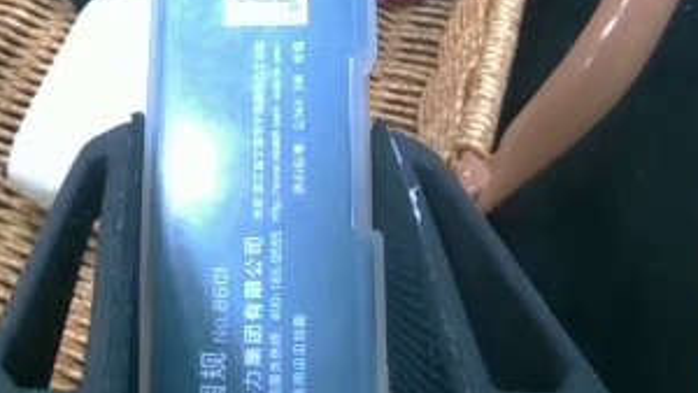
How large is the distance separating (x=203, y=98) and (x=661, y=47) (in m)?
0.261

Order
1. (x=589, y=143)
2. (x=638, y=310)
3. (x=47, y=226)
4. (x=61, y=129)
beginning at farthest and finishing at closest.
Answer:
(x=589, y=143), (x=638, y=310), (x=61, y=129), (x=47, y=226)

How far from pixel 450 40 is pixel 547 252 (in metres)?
0.077

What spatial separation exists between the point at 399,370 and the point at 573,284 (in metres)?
0.173

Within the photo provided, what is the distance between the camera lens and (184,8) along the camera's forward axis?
0.112 metres

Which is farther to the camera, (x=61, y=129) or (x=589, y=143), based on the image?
(x=589, y=143)

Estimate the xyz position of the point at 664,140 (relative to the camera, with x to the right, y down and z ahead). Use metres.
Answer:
(0.111, -0.020, 0.299)

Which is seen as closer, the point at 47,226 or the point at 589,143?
the point at 47,226

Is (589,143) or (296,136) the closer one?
(296,136)

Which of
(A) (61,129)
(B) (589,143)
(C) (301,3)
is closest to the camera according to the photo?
(C) (301,3)

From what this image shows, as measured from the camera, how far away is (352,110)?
0.370 feet

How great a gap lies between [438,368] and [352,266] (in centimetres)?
2.4

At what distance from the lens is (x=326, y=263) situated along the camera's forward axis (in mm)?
107

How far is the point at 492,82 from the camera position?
20.3 centimetres

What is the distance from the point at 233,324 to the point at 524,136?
0.296 feet

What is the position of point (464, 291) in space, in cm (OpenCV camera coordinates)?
(1.4, 1.2, 9.8)

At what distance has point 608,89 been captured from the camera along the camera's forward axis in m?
0.159

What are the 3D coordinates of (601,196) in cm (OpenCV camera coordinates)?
(8.5, 0.0, 28.2)

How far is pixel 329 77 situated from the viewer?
0.371ft

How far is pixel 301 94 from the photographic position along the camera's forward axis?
0.366ft

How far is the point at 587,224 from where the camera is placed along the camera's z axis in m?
0.275

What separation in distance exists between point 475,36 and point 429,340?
0.153 metres

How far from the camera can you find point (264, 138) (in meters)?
0.109
